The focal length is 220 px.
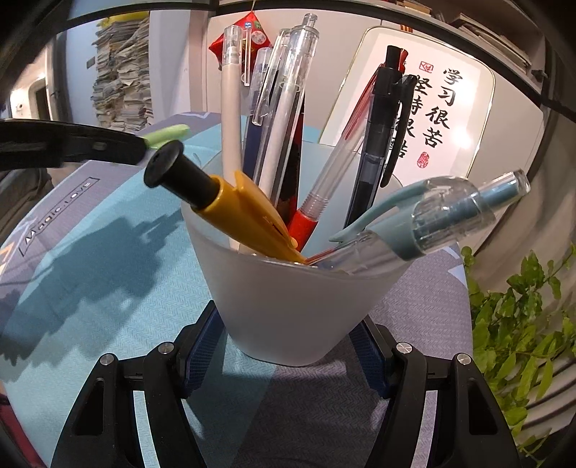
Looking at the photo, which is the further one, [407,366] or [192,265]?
[192,265]

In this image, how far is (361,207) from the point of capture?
0.085 m

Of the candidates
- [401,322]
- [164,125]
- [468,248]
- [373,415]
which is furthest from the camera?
[468,248]

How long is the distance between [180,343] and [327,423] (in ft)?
0.281

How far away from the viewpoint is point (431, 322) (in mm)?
135

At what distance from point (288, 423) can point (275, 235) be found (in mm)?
99

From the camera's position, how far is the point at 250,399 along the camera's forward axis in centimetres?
9.6

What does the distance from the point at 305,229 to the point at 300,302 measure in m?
0.040

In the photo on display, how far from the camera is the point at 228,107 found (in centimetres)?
6.4

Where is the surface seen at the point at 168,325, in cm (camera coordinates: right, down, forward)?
(-7.4, 5.0, 11.9)

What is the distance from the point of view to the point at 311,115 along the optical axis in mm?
544

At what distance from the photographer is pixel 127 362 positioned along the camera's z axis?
62 millimetres

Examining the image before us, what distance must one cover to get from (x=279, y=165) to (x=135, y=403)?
0.144m

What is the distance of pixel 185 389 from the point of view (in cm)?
5.9

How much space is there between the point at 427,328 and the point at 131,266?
23.1 centimetres

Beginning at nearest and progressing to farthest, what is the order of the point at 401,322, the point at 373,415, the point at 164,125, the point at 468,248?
the point at 373,415, the point at 401,322, the point at 164,125, the point at 468,248

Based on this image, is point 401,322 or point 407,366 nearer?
point 407,366

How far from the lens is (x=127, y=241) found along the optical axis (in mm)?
160

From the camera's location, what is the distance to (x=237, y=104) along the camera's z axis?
0.064 metres

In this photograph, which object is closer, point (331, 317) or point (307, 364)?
point (331, 317)

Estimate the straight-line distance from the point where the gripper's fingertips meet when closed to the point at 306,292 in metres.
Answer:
0.077

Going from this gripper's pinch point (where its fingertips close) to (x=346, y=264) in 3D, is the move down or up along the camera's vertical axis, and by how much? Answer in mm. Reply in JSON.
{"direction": "up", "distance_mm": 32}

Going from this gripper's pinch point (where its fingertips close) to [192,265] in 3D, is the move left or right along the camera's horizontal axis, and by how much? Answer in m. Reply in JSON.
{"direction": "left", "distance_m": 0.070}

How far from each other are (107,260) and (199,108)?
705 mm

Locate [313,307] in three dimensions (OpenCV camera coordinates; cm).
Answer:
(0.8, 1.7, 6.1)

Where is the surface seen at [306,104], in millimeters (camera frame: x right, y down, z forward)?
(57, -394, 524)

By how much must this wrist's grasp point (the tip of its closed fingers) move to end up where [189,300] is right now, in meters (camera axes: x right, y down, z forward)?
(-0.064, -0.001, 0.004)
